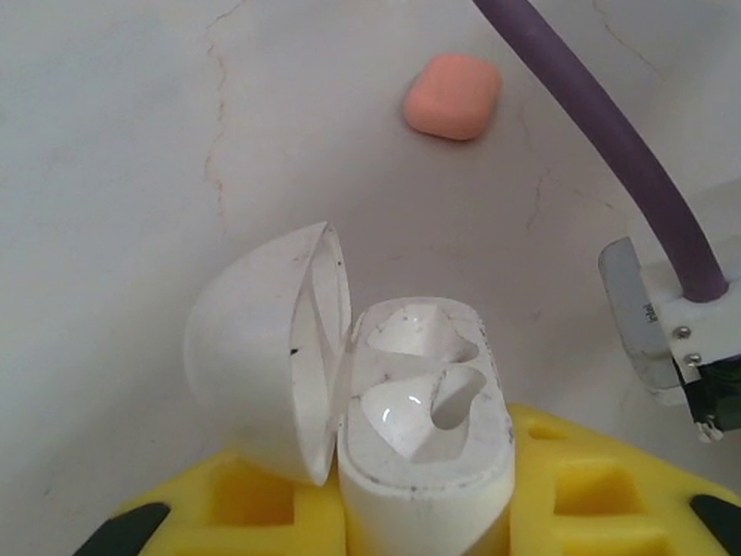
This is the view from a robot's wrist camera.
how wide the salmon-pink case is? 1.8 inches
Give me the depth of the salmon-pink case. 12.0 inches
